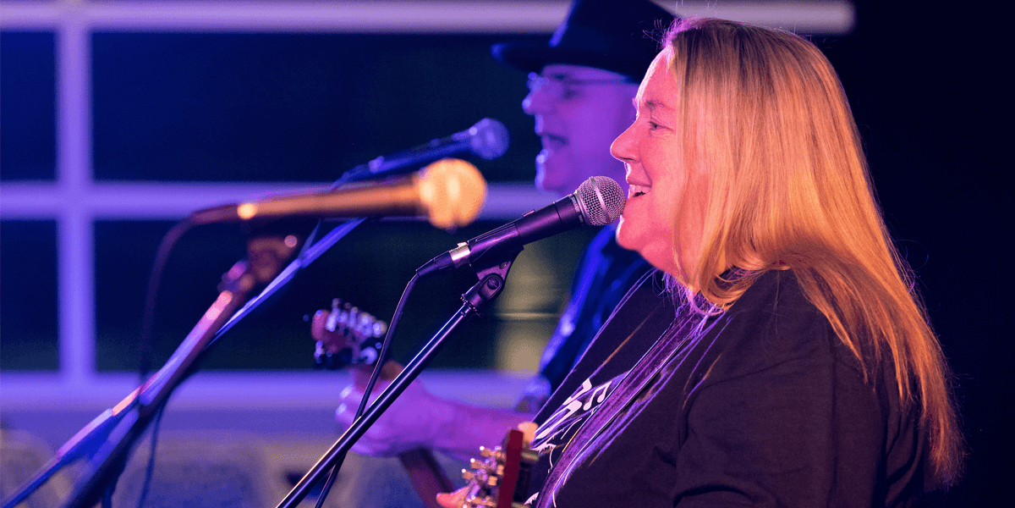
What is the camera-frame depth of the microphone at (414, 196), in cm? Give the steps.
Edges: (192, 224), (474, 166)
Real size across the line of sight ≈ 22.4 cm
Apparent size = sqrt((474 - 192)^2 + (224 - 166)^2) = 288 px
Focal length ≈ 3430 px
Distance from the camera = focal length * real size / apparent size = 3430 * 22.4 / 288 = 266.8 cm
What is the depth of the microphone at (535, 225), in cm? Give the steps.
Edges: (421, 277), (615, 181)
Real size across the line of sight ≈ 17.7 cm
Apparent size = sqrt((615 - 421)^2 + (277 - 181)^2) = 216 px
Distance from the camera = focal length * real size / apparent size = 3430 * 17.7 / 216 = 281.1 cm
